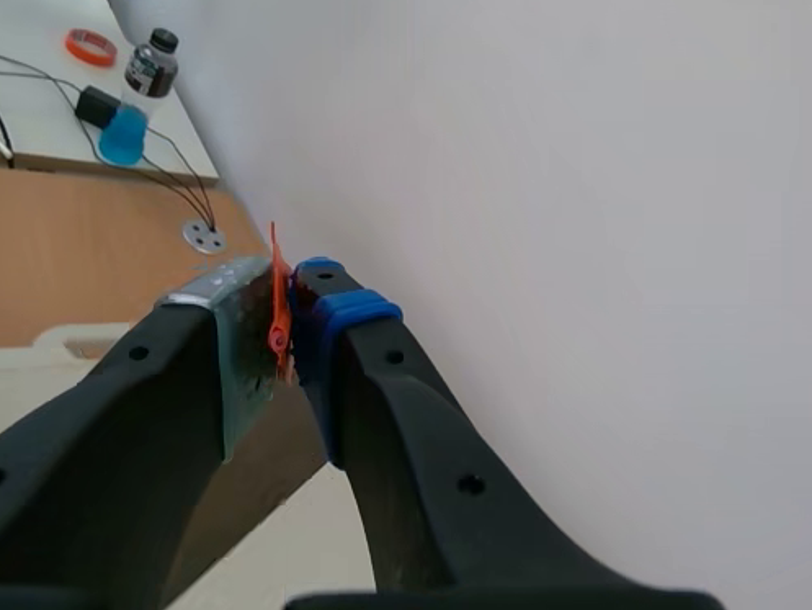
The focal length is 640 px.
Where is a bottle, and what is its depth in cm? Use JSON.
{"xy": [151, 72], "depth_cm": 91.5}
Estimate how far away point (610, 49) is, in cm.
63.0
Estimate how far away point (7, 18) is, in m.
1.121
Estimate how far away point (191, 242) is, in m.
0.979
